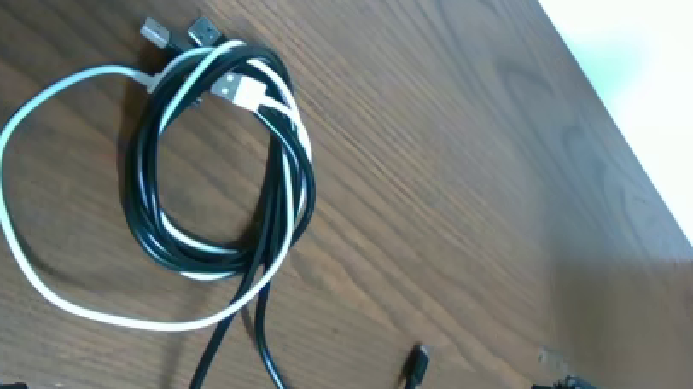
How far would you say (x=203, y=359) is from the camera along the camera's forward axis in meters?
0.245

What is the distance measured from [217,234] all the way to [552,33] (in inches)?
17.52

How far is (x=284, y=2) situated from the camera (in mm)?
305

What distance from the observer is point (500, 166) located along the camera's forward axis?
479 mm

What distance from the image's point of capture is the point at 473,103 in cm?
45.2

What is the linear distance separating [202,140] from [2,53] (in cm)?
9.1

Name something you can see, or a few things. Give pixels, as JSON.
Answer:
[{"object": "cables", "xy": [285, 164]}]

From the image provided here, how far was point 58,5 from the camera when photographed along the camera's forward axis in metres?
0.211

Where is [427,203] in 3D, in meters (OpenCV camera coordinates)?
(0.054, 0.007, 0.394)

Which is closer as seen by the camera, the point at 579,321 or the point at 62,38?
the point at 62,38

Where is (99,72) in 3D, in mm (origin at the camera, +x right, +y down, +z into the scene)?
(-102, -51, 220)

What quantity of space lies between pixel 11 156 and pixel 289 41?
161 mm

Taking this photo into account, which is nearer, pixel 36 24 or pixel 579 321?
pixel 36 24

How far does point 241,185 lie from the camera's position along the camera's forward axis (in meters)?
0.273

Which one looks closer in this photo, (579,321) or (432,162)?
(432,162)

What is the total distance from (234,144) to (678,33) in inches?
18.84

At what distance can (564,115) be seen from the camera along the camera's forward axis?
23.00 inches

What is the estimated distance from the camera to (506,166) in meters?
0.484
